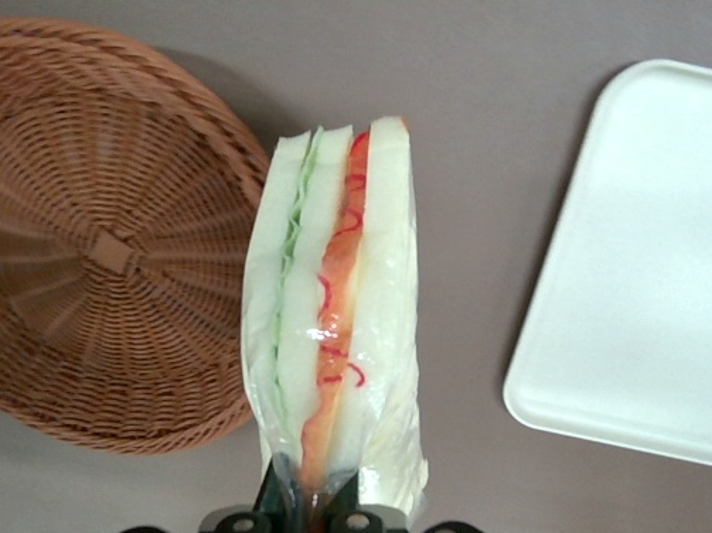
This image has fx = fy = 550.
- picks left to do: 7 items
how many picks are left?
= There are 7 items left to pick.
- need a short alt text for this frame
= A plastic-wrapped sandwich held between a brown woven basket and a white tray on a grey surface.
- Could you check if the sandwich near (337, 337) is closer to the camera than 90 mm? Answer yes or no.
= no
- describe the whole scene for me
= A gripper at the bottom edge holds a sandwich in clear plastic over a plain grey surface. A round brown wicker basket sits on the left, partly cut off by the frame. On the right is a white tray with rounded corners, also partly out of view, and both containers look empty.
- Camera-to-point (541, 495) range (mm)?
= 443
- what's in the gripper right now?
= a sandwich in clear wrap
